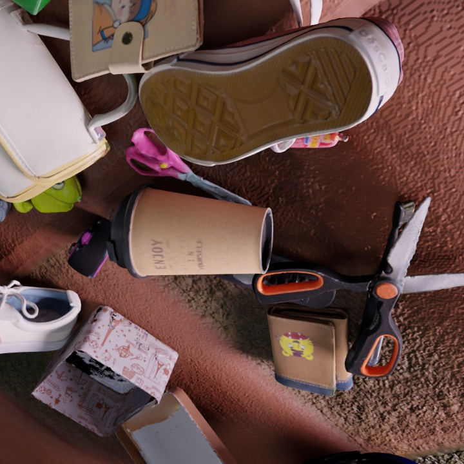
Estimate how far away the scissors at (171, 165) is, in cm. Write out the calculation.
Opposite edges: (139, 128), (241, 204)
True size across the view ≈ 12.2 cm
Size in pixels = √((241 − 139)² + (204 − 128)²) = 127 px
Focal length ≈ 590 px
Distance = focal length × true size / size in pixels = 590 × 12.2 / 127 = 56.7 cm
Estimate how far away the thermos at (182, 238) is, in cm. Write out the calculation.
Opposite edges: (111, 233), (273, 233)
True size across the view ≈ 15.3 cm
Size in pixels = 273 − 111 = 162 px
Distance = focal length × true size / size in pixels = 590 × 15.3 / 162 = 55.7 cm
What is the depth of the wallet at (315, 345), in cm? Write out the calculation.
Opposite edges: (310, 308), (310, 392)
True size across the view ≈ 9.4 cm
Size in pixels = 392 − 308 = 84 px
Distance = focal length × true size / size in pixels = 590 × 9.4 / 84 = 66.0 cm
